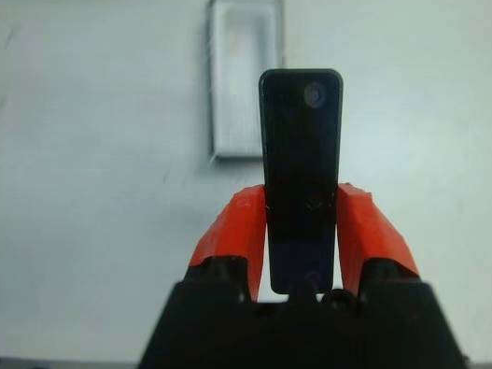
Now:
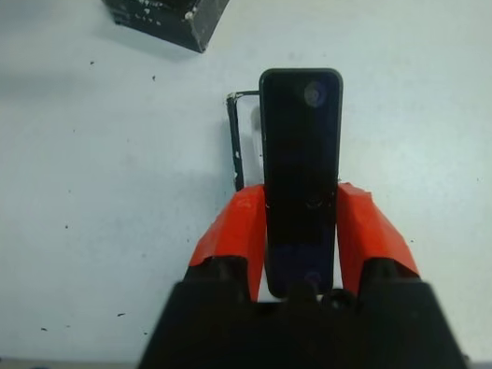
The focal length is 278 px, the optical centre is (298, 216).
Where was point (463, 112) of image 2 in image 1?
[392, 42]
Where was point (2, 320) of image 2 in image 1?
[28, 158]
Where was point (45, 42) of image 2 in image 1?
out of view
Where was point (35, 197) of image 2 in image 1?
[57, 71]
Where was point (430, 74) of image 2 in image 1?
[371, 9]
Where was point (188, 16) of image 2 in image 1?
out of view
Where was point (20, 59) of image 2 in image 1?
out of view
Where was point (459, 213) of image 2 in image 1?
[379, 117]
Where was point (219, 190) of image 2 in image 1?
[198, 79]
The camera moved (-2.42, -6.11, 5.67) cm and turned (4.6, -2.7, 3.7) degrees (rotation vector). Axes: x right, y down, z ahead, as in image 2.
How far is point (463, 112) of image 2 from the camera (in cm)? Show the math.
In image 1: (392, 42)
Lens distortion: small
Corrected for the turn = (392, 42) rotated by (-4.6, 2.7, -3.7) degrees = (392, 63)
Parallax in x = 392 - 463 = -71 px
Pixels from centre = 392 - 298 = 94 px
Depth = (focal length * move right - pixels from centre * move ahead) / parallax = (278 * (-2.42) - 94 * 5.67) / (-71) = (-672.76 - 532.98) / (-71) = -1205.74 / (-71) = 17.0 cm
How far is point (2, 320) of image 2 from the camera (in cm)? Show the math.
In image 1: (28, 158)
Lens distortion: too large to triangulate
Depth ~ 12.8 cm
